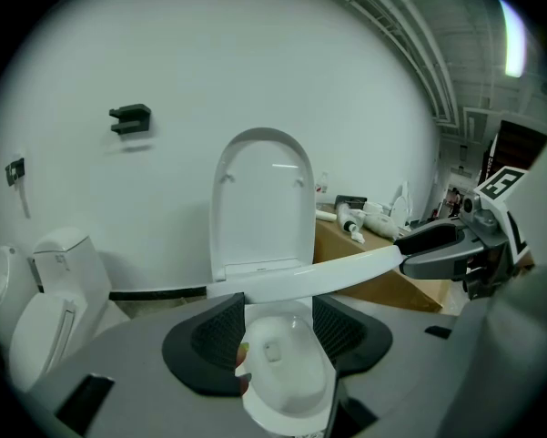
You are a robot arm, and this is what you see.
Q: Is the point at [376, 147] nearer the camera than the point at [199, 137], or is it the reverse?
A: point at [199, 137]
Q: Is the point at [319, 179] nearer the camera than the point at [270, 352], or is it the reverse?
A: point at [270, 352]
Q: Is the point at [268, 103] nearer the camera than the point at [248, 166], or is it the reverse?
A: point at [248, 166]
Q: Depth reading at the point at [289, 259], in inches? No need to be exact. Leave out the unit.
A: 22
